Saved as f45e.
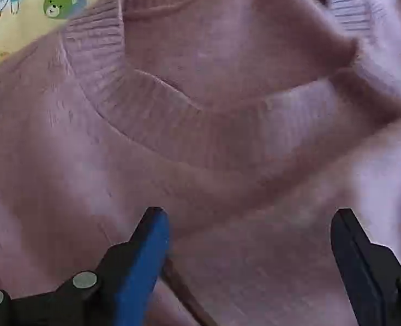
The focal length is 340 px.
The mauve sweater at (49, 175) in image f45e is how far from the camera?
12.5 cm from the camera.
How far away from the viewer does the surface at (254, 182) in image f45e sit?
Roughly 13.9 cm from the viewpoint.
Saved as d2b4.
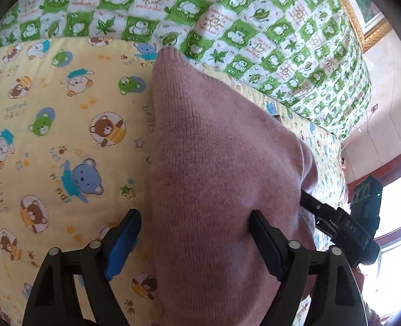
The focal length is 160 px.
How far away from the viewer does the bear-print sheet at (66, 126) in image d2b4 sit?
9.7 cm from the camera.
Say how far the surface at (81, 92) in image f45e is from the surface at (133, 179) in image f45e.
I'd say 4.5 cm.
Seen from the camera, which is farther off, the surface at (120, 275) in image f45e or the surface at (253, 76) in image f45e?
That's the surface at (253, 76) in image f45e.
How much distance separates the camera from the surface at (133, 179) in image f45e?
Roughly 13.5 cm from the viewpoint.
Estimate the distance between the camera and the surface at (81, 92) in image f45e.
Maybe 13.8 cm.
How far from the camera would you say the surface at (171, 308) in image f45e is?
Around 12.2 cm.
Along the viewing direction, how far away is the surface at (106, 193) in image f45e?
Its depth is about 13.0 cm.
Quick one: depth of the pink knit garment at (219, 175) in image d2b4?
It's 10.2 cm away.
